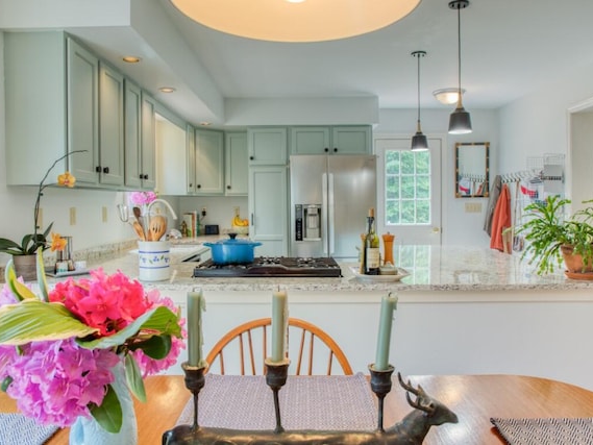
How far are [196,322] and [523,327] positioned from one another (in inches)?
73.6

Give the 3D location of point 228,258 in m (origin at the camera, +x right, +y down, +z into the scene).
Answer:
(-0.34, 0.18, 2.26)

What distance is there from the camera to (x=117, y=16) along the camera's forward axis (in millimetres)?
2044

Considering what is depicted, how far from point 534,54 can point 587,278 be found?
2230 millimetres

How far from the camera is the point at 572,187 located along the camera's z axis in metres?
4.03

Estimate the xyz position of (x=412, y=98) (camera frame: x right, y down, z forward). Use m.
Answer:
(1.22, -1.31, 4.76)

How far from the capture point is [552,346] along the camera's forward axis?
2032mm

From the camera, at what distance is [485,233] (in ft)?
17.7

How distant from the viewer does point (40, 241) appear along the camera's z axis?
2020 millimetres

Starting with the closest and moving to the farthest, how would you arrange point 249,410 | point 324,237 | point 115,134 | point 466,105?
1. point 249,410
2. point 115,134
3. point 324,237
4. point 466,105

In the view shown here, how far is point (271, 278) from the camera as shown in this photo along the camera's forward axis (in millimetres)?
2063

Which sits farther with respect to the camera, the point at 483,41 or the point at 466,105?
the point at 466,105

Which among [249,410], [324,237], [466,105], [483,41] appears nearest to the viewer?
[249,410]

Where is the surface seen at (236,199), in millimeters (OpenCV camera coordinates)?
(-714, -271, 5279)

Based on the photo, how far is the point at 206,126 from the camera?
4666mm

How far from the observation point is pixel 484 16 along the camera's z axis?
2736 mm

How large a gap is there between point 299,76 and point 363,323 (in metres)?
2.56

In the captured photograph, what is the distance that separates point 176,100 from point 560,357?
3.03 metres

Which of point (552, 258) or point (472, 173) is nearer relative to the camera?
point (552, 258)

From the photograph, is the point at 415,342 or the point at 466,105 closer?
the point at 415,342

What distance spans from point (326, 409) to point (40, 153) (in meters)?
1.84

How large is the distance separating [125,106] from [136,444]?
2461 millimetres

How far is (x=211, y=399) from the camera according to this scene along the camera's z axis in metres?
1.09
